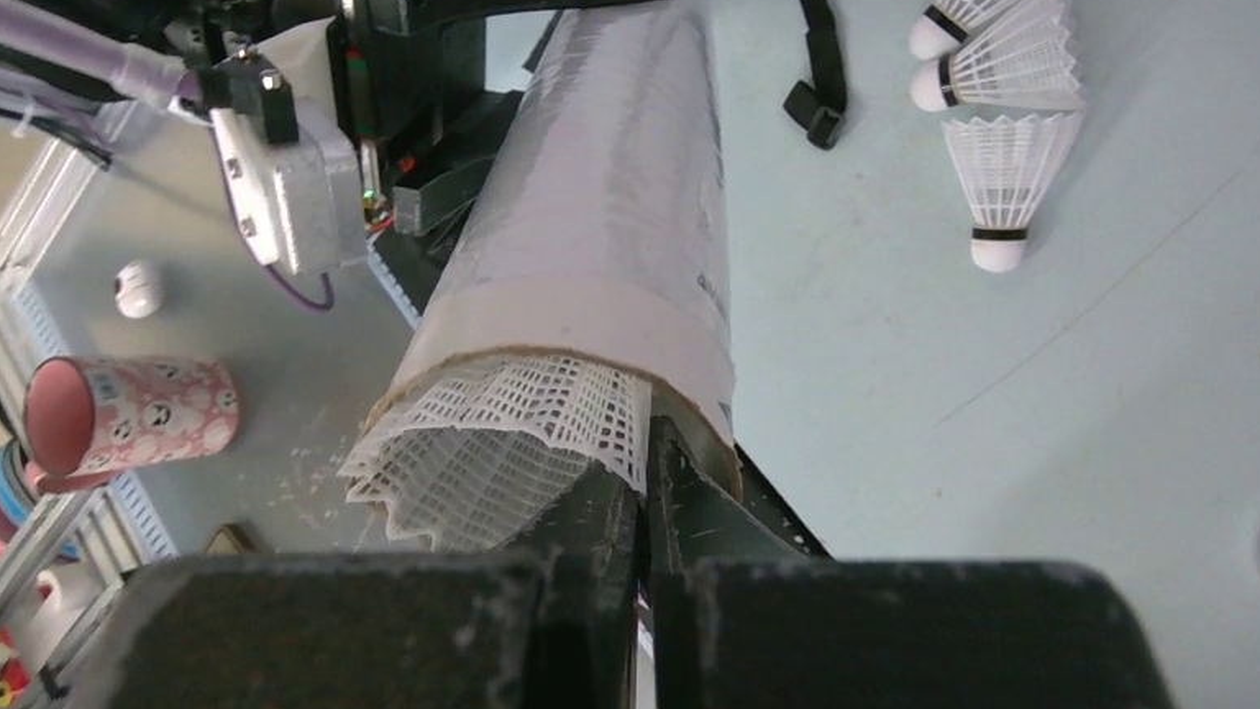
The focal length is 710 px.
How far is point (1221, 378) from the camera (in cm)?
33.9
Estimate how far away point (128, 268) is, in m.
0.62
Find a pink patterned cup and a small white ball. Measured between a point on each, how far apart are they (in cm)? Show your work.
Pink patterned cup: pixel (125, 407), depth: about 50.2 cm
Small white ball: pixel (136, 289), depth: about 61.7 cm
Difference in the image plane: about 12.0 cm
Depth difference = 61.7 - 50.2 = 11.5 cm
Straight-line distance = sqrt(difference in the image plane^2 + depth difference^2) = sqrt(12.0^2 + 11.5^2) = 16.6 cm
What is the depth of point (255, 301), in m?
0.60
